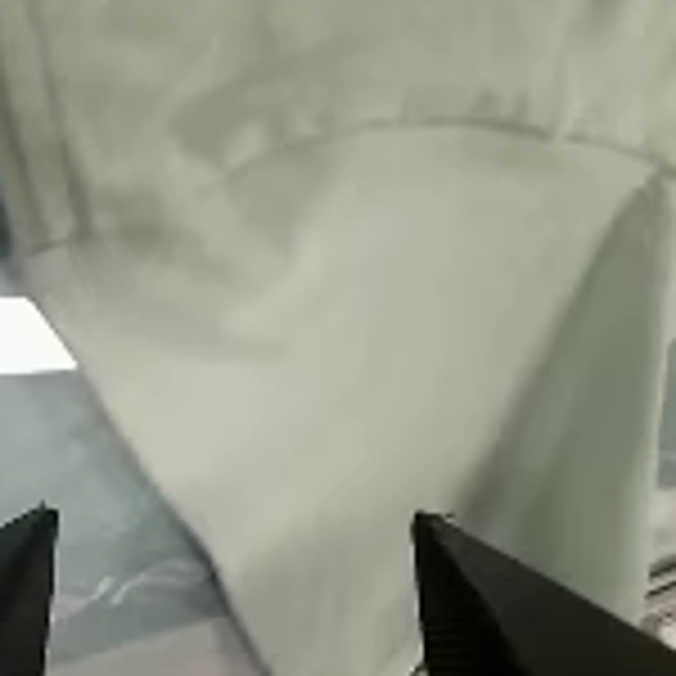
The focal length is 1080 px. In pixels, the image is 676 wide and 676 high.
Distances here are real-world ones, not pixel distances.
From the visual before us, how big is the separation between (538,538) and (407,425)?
0.379 feet

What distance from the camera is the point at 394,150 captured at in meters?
0.22

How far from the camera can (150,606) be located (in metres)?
0.25

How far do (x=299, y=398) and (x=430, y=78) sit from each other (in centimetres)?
7.7

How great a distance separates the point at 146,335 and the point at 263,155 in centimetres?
4.0

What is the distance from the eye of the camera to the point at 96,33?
0.531 feet

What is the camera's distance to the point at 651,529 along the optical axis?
0.43 metres

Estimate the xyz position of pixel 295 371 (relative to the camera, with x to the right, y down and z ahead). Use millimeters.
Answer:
(-10, 8, 242)

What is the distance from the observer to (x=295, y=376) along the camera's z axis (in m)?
0.24

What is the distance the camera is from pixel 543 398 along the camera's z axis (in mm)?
333

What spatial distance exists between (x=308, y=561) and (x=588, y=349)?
0.351 feet

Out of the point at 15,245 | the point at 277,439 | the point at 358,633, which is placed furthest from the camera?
the point at 358,633

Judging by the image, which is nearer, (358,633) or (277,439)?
(277,439)

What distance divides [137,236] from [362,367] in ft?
0.28

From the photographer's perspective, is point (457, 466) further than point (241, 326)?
Yes

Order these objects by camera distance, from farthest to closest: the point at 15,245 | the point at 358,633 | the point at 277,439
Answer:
1. the point at 358,633
2. the point at 277,439
3. the point at 15,245

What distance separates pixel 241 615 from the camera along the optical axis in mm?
284

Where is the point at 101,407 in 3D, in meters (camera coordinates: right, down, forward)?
(-0.045, 0.013, 0.203)

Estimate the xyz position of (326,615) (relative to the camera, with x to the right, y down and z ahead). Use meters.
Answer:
(-0.003, 0.082, 0.317)

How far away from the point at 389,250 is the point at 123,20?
0.09 m

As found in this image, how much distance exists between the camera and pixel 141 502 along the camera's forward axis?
226 mm

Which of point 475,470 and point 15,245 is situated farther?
point 475,470

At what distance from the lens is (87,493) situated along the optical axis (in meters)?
0.21
